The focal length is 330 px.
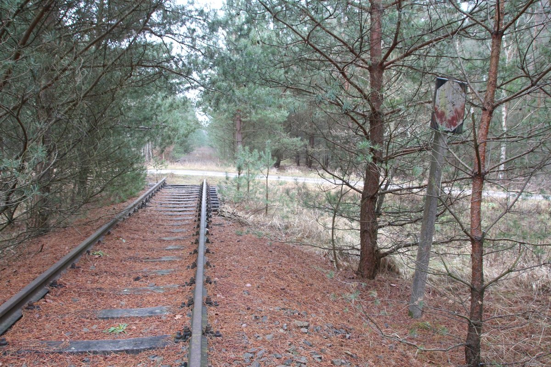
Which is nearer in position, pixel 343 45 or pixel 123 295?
pixel 123 295

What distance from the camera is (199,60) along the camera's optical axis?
722 cm

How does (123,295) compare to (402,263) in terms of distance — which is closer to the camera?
(123,295)

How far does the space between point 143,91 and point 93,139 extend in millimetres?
2676

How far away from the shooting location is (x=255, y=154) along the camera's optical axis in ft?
33.4

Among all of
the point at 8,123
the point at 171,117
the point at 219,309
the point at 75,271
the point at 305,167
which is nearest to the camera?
the point at 219,309

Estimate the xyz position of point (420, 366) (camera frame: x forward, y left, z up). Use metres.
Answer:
(3.13, -1.37, -1.73)

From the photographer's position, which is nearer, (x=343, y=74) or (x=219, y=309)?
(x=219, y=309)

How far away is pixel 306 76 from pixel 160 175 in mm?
15875

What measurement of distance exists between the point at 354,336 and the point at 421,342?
0.78 meters

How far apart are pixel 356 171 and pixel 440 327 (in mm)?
2562

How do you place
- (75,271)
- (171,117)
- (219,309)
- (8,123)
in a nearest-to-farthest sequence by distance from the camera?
(219,309)
(75,271)
(8,123)
(171,117)

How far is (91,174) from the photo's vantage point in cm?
700

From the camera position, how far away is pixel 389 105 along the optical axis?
14.4ft

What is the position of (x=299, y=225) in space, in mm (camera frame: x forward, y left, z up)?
(8461, -603, -1082)

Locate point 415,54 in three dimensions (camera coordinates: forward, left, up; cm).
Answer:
(448, -189, 175)

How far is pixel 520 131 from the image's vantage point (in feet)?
13.2

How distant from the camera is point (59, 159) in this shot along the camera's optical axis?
15.4ft

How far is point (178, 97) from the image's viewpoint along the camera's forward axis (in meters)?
8.79

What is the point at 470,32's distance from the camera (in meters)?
4.34

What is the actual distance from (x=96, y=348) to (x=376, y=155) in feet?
12.9

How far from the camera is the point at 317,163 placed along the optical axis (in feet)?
17.9

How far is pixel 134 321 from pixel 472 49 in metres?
5.61
